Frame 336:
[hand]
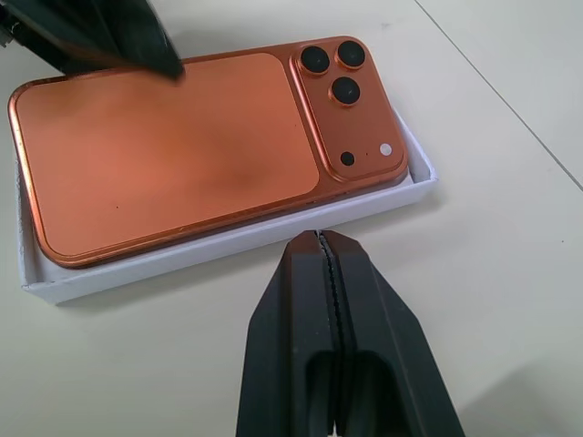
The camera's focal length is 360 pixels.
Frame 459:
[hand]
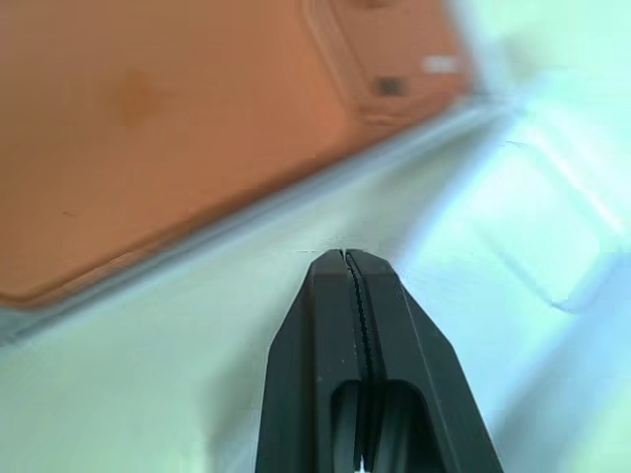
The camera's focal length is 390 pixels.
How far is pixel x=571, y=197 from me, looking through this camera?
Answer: approx. 15.8 cm
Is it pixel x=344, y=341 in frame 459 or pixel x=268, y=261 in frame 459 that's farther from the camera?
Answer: pixel x=268, y=261 in frame 459
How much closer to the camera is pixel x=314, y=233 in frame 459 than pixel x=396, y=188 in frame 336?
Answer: 4.8 cm
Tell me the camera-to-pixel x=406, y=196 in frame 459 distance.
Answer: approx. 13.8 cm
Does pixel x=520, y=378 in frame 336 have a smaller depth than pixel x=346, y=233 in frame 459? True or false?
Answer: false
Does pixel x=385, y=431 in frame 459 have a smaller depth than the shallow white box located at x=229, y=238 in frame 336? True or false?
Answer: true
